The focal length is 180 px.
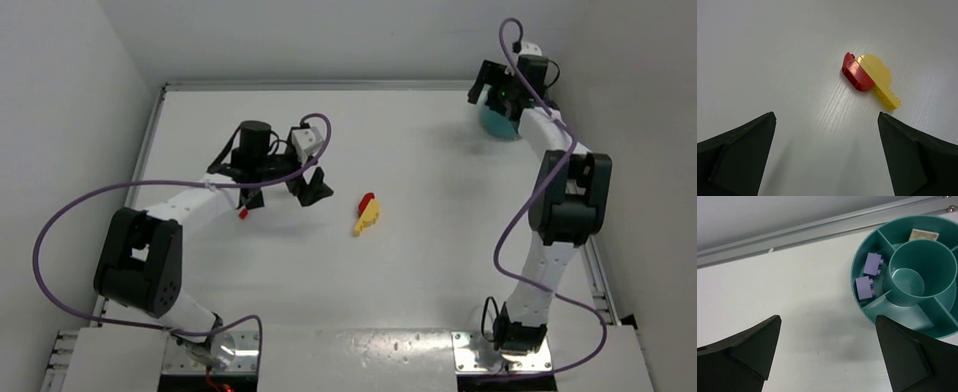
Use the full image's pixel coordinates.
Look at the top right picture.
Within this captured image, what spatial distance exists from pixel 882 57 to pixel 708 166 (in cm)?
28.6

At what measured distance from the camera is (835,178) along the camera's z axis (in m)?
0.257

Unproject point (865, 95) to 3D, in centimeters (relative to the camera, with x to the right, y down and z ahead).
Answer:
(6.0, -0.4, 28.7)

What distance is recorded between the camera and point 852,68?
0.263 meters

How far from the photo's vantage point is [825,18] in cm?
32.1

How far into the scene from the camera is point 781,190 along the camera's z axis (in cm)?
25.4

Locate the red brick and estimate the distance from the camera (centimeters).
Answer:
(856, 73), 26.2 centimeters

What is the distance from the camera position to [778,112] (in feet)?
0.918

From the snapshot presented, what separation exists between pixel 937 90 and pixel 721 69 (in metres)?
0.355

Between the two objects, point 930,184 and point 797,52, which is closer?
point 930,184

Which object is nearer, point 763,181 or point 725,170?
point 725,170

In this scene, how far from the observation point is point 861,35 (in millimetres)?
313

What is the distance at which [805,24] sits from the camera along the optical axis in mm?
317

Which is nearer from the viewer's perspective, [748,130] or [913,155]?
[913,155]

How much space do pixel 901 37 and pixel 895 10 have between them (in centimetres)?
5.7

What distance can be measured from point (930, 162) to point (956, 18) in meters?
0.368

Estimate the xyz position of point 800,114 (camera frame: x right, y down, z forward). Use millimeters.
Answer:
(-42, 25, 279)

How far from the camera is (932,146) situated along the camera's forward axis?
0.246 feet
